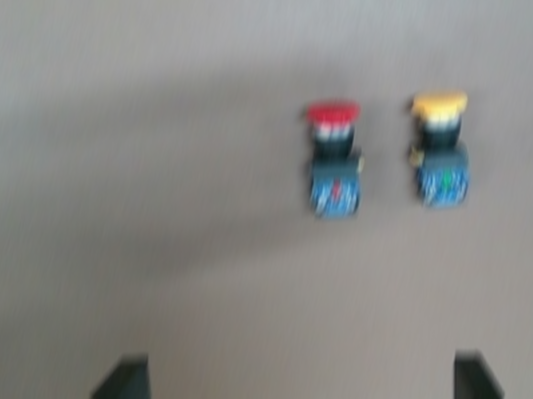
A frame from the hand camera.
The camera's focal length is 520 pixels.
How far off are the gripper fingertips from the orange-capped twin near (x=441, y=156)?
roughly 23.9 cm
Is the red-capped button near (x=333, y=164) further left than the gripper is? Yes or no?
No.
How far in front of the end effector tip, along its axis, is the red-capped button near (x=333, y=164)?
Still 21.1 cm.
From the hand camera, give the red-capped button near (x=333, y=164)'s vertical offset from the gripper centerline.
4.5 cm up relative to the gripper axis.
